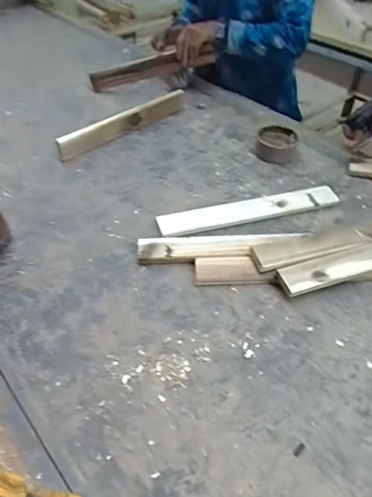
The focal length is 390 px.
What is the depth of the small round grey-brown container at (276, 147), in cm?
88.1
